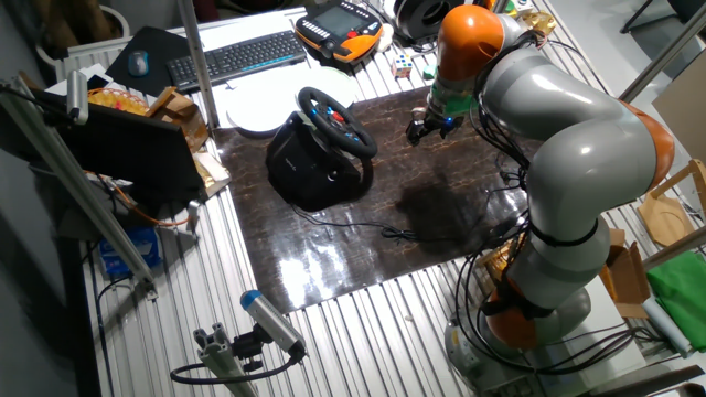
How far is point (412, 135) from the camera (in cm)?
125.8
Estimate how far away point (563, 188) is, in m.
0.706
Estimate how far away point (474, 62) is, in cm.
98.3
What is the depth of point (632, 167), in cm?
69.8
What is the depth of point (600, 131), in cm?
71.9
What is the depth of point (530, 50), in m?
0.883
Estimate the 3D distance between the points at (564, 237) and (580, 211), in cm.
7.0
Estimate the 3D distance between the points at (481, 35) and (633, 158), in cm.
38.2
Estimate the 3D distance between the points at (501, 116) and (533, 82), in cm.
7.7
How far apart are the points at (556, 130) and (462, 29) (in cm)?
27.2
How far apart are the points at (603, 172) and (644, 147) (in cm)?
7.3
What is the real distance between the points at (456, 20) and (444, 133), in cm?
41.9
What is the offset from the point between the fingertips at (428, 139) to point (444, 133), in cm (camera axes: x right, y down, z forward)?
4.1, -1.5, 0.0
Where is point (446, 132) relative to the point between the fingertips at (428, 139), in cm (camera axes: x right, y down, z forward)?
4.5, -1.6, -1.4
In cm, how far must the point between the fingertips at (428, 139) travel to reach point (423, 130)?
7.5
